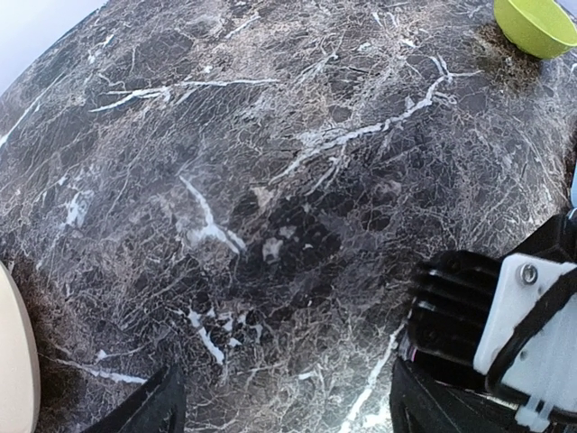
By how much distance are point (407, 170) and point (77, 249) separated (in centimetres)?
25.0

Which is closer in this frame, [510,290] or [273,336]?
[510,290]

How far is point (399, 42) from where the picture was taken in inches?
9.37

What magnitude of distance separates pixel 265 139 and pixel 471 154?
6.25 inches

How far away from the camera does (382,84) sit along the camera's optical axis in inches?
8.86

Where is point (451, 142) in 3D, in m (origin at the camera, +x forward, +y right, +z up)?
(0.210, 0.131, 0.058)

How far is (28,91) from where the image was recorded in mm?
249

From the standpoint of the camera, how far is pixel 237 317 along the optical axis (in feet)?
0.602

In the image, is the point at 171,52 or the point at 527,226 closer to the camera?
the point at 527,226

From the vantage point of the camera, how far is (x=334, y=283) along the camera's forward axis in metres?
0.187

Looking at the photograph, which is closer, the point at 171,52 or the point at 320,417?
the point at 320,417

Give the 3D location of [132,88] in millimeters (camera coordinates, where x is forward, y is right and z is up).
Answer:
(235, -130, 113)

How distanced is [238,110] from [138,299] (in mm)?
153

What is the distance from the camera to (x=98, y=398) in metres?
0.169

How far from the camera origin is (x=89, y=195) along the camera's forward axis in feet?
0.689

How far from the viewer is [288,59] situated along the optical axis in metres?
0.234

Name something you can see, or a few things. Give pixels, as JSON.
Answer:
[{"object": "green bowl", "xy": [536, 23]}]

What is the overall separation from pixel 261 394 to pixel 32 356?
0.169 meters
